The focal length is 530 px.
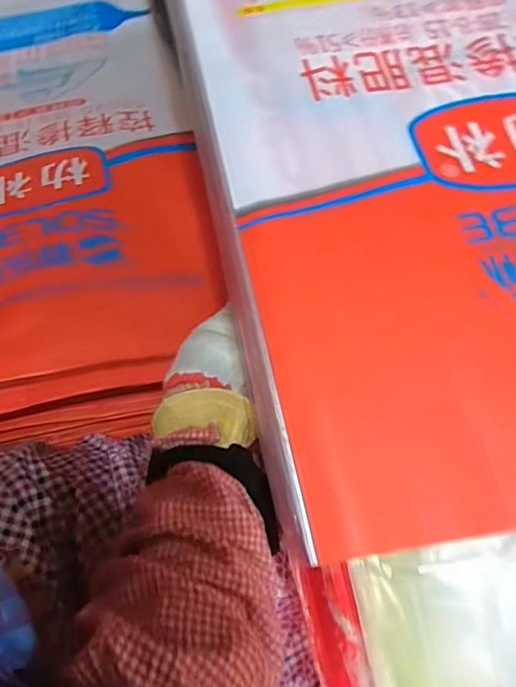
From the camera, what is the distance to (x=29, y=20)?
85.3 centimetres

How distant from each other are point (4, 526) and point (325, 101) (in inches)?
15.19

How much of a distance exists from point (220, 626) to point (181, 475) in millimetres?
89

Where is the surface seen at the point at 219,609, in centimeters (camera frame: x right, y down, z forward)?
(-2.0, 12.5, 25.3)

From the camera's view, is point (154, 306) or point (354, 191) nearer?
point (354, 191)

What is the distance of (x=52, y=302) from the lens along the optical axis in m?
0.495

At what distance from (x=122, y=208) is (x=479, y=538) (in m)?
0.454

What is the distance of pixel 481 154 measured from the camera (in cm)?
40.9

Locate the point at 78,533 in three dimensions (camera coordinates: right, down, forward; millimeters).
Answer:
(-127, 132, 365)

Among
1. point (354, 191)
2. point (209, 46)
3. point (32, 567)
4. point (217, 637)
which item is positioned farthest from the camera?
point (209, 46)

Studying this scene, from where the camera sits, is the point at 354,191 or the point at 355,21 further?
the point at 355,21

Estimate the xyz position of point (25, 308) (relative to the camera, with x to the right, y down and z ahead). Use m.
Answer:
(-0.224, -0.034, 0.486)

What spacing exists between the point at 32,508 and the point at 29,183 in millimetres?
397

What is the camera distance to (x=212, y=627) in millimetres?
247

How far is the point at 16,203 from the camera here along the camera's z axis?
0.574 meters

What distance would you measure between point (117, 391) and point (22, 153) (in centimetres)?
33.4

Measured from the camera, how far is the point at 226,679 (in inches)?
9.03

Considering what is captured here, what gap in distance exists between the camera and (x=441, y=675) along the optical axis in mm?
292

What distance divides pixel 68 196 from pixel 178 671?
1.650 ft

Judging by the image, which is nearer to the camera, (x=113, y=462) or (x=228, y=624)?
(x=228, y=624)

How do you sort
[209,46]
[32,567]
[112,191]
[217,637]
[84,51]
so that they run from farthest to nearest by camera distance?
[84,51]
[112,191]
[209,46]
[32,567]
[217,637]

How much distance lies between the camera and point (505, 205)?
392mm

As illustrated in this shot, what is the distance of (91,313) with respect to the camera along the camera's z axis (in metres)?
0.498
